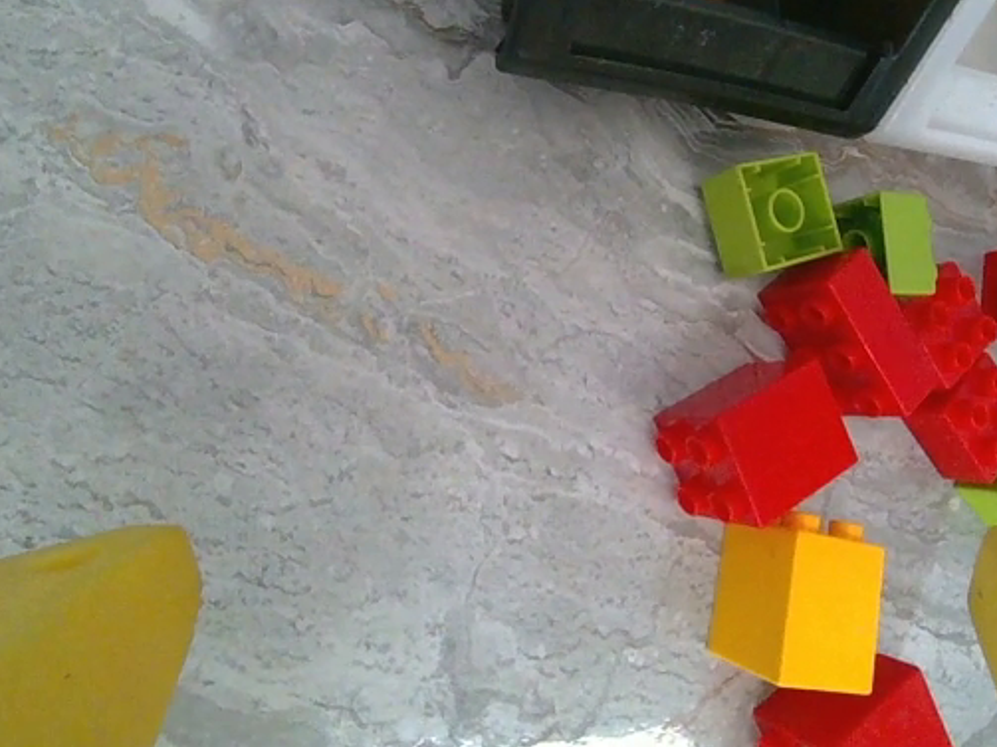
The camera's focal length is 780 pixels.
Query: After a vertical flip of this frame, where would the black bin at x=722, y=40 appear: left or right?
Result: right
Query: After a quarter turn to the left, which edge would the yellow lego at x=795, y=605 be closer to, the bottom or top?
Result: top
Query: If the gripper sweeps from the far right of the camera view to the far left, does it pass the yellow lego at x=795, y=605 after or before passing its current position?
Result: before
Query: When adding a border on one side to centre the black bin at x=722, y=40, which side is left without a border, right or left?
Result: left
